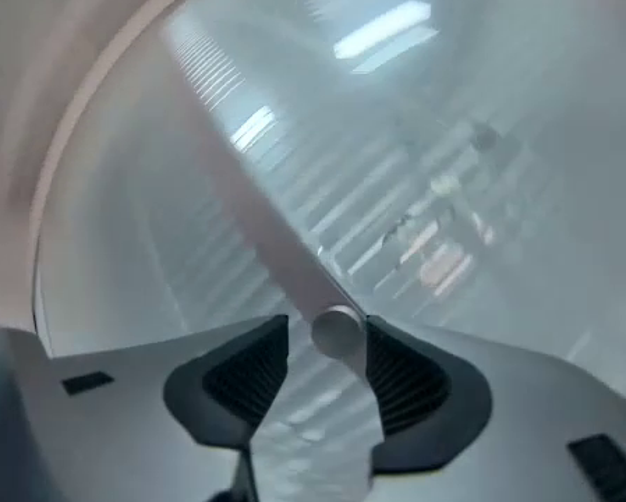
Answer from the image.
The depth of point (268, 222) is 164 millimetres.
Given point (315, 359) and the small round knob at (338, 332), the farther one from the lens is point (315, 359).
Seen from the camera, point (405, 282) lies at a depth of 159 millimetres.
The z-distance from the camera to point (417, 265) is 157 millimetres.
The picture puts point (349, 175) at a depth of 173 millimetres.
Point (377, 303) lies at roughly 165 millimetres from the camera.
